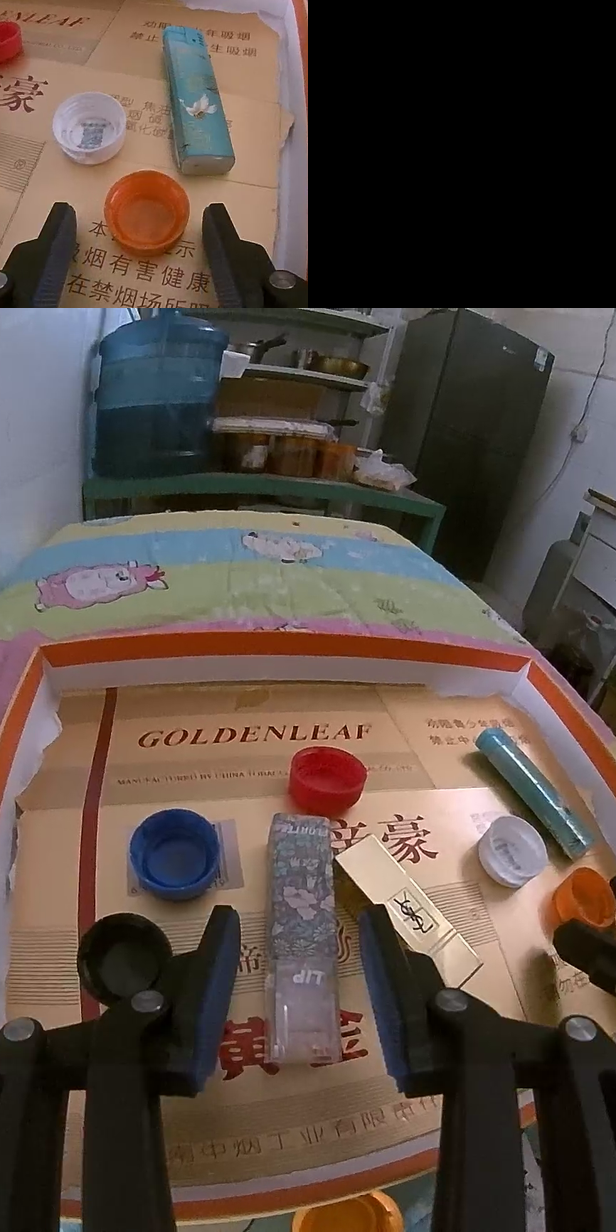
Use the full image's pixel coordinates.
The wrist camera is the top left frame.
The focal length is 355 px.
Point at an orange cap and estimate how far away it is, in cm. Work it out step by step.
Location: (148, 212)
Endpoints: (128, 174), (167, 251)
Size in the image = √((167 − 128)² + (251 − 174)²) = 86 px
Real size ≈ 3.1 cm
Depth = focal length × real size ÷ size in the image = 355 × 3.1 ÷ 86 = 12.8 cm
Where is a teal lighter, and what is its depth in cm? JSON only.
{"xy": [193, 100], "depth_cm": 15.2}
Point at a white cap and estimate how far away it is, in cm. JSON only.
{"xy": [88, 127], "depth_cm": 14.8}
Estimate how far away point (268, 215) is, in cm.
13.1
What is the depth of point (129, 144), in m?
0.152
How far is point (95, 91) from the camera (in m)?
0.169
